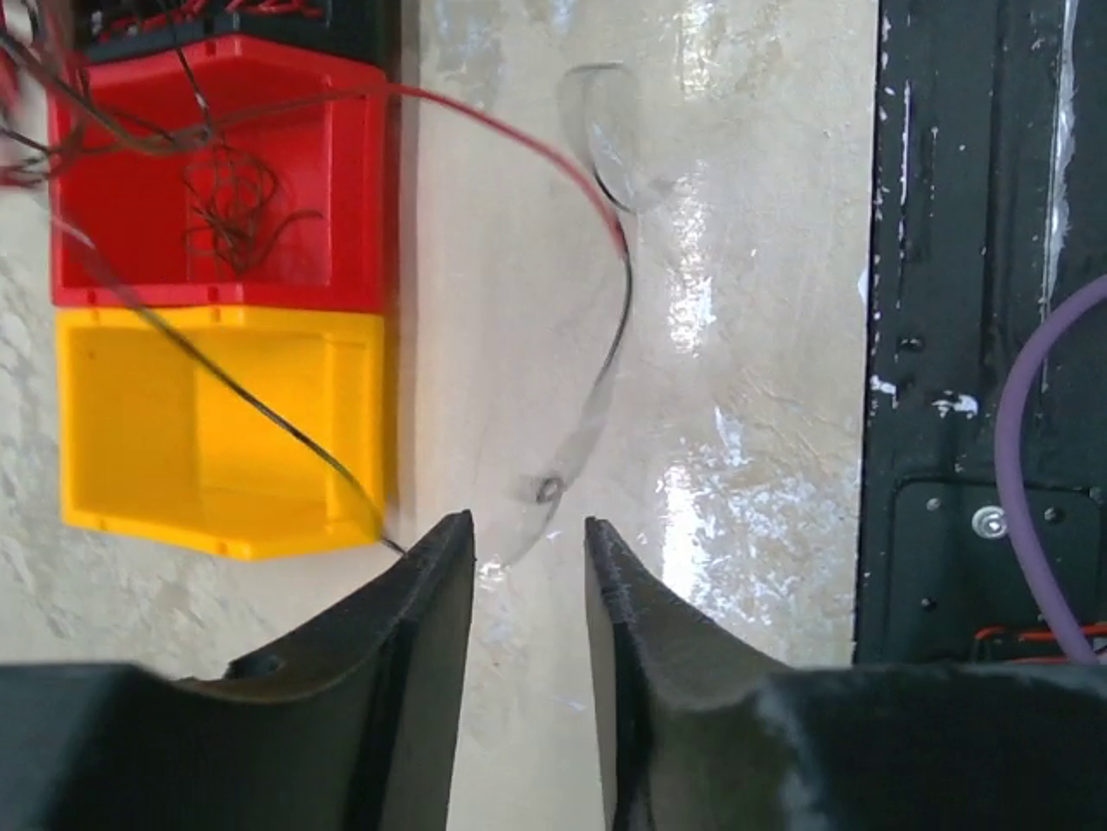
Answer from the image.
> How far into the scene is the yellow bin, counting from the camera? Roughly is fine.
Around 42 centimetres.
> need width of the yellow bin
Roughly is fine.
About 12 centimetres.
